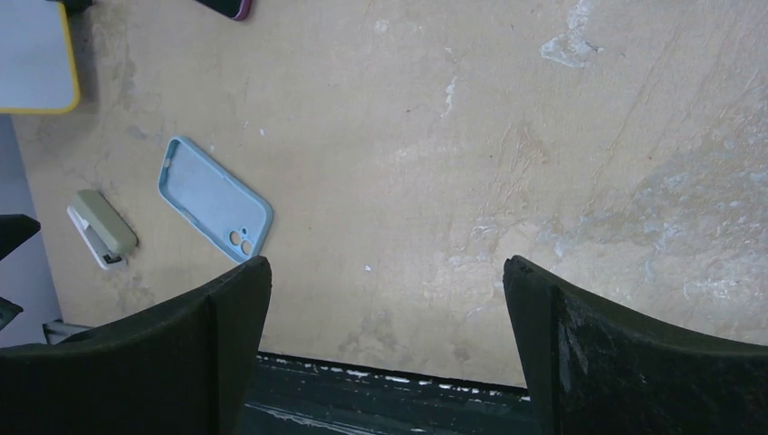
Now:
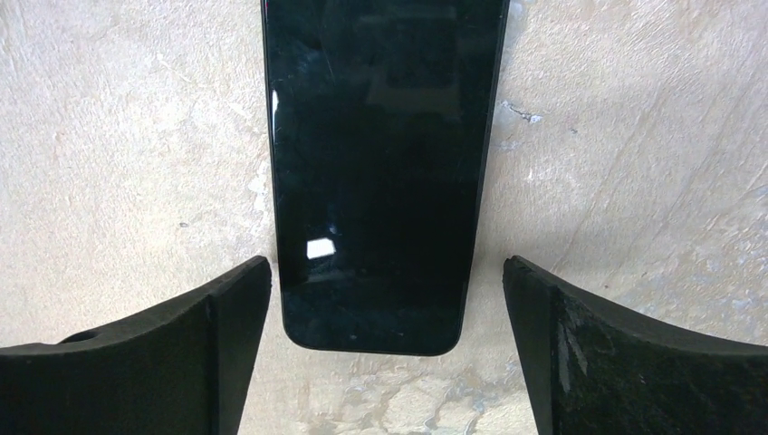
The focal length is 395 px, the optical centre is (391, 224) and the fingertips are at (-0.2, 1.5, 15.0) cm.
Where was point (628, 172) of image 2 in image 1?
[659, 79]
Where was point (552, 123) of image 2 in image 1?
[610, 51]
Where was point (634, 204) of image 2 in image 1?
[665, 99]
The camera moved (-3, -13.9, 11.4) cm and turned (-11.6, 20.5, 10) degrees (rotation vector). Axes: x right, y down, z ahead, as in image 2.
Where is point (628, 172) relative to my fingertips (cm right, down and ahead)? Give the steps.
Same point in image 1: (659, 79)
Lens distortion: small
With the camera's turn undone = (659, 79) rotated by (11.6, -20.5, -10) degrees = (471, -22)
Shift in y = -22 - 172 = -194 px
Pixels from centre = -22 - 224 = -246 px
Depth = (focal length * move down - pixels from centre * move ahead) / shift = (395 * (-13.9) - (-246) * 11.4) / (-194) = (-5490.5 - (-2804.4)) / (-194) = -2686.1 / (-194) = 13.8 cm
Right of the camera: about 8.4 cm
Down from the camera: about -1.8 cm
Offset = (right, down, depth) - fingertips = (8.4, -1.8, 13.8) - (-0.2, 1.5, 15.0) = (8.6, -3.3, -1.2) cm
If I closed now, would that point be between the fingertips? no
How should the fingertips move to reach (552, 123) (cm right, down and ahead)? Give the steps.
Same point in image 1: (610, 51)
Lens distortion: small
With the camera's turn undone = (610, 51) rotated by (11.6, -20.5, -10) degrees = (426, -53)
Shift in y = -53 - 123 = -176 px
Pixels from centre = -53 - 224 = -277 px
Depth = (focal length * move down - pixels from centre * move ahead) / shift = (395 * (-13.9) - (-277) * 11.4) / (-176) = (-5490.5 - (-3157.8)) / (-176) = -2332.7 / (-176) = 13.3 cm
Right of the camera = (x - centre x) * depth / focal length = (552 - 391) * 13.3 / 395 = 5.4 cm
Down from the camera = (y - centre y) * depth / focal length = (123 - 224) * 13.3 / 395 = -3.4 cm
Offset = (right, down, depth) - fingertips = (5.4, -3.4, 13.3) - (-0.2, 1.5, 15.0) = (5.6, -4.9, -1.7) cm
If I closed now, would that point be between the fingertips? no
